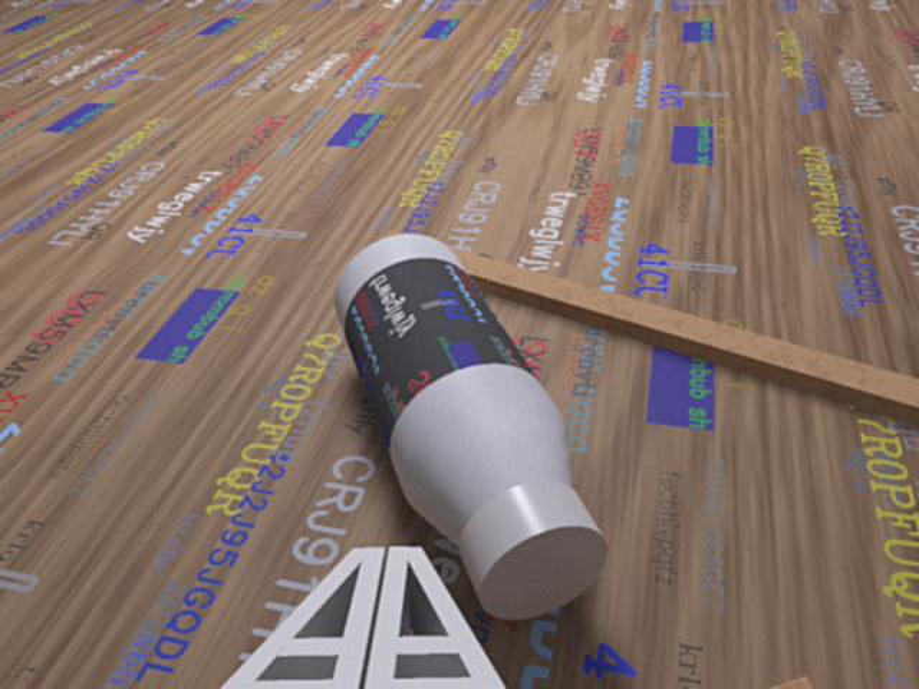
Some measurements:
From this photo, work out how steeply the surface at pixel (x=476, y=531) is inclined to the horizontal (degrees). 53°
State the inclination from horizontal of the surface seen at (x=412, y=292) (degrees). 8°
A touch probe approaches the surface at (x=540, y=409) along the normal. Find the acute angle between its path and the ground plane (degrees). 45°
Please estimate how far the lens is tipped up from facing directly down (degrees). 51°
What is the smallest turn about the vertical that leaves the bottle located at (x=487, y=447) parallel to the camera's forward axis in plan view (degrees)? 16°
